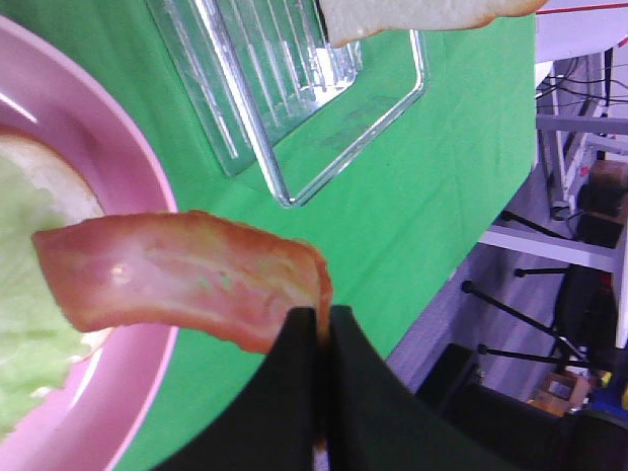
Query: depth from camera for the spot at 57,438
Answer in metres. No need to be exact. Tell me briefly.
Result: From the viewpoint of this photo, the spot at 57,438 is 0.21m away.
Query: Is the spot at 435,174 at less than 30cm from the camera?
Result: No
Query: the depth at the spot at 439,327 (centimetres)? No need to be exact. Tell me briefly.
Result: The range from the camera to the spot at 439,327 is 232cm.
